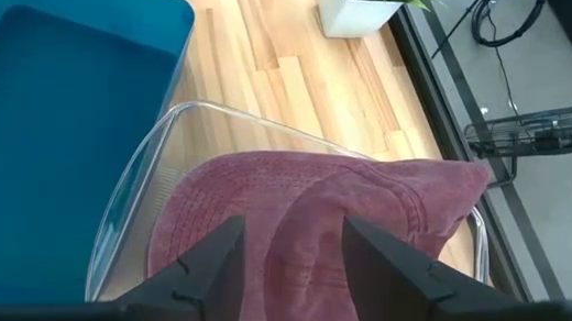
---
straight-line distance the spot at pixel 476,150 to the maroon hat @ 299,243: 1.187 m.
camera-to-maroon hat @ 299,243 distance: 0.200 m.
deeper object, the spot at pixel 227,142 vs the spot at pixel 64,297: The spot at pixel 227,142.
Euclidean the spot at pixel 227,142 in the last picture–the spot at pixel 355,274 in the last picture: 0.261 m.
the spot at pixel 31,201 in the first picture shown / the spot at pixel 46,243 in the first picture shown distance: 0.037 m.
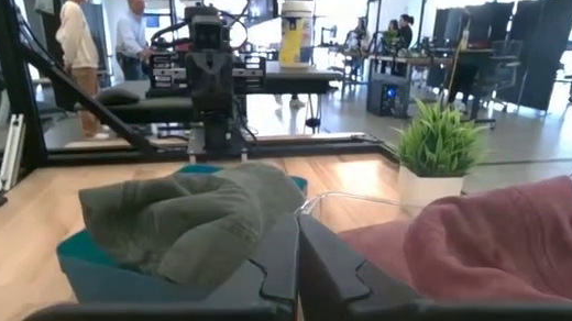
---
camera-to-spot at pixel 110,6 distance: 3.898 m.
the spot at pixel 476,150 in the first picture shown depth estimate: 1.209 m.
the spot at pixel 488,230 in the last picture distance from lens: 0.256 m.
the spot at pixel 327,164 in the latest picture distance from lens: 0.751 m.
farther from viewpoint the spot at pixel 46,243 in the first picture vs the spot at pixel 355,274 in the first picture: The spot at pixel 46,243 in the first picture.
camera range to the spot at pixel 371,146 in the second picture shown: 0.833 m.
